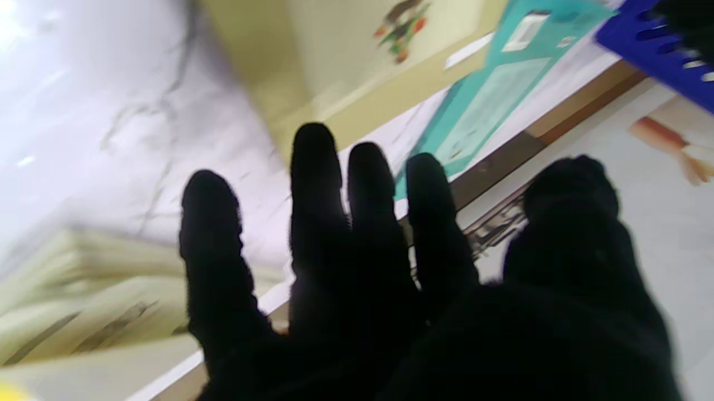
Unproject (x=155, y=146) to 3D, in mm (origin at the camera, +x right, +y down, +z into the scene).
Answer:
(-67, -19, 105)

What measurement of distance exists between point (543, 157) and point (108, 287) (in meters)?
0.83

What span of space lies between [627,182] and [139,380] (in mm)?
937

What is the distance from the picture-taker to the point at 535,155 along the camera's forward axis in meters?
0.72

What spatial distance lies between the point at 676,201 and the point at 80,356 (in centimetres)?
100.6

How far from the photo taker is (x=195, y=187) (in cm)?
9.6

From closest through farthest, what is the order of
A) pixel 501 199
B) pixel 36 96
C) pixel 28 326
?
pixel 36 96 → pixel 28 326 → pixel 501 199

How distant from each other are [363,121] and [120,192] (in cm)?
12.2

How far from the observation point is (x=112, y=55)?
0.08 meters

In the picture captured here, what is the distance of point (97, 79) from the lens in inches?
3.14

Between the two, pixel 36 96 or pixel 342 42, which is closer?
pixel 36 96

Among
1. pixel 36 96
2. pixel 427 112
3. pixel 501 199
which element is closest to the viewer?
pixel 36 96

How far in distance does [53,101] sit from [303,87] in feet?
0.26

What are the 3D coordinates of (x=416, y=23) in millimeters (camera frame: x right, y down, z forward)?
(33, -85, 144)

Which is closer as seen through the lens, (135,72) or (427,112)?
(135,72)

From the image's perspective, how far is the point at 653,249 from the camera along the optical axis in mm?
602

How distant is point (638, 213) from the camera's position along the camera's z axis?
643mm

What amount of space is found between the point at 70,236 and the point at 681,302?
0.87 meters

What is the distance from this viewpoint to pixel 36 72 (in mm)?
71

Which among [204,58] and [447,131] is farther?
[447,131]

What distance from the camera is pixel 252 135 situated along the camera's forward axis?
0.13m

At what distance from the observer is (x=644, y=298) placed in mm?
54

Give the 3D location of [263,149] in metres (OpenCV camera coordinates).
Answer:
(-0.040, -0.025, 0.144)
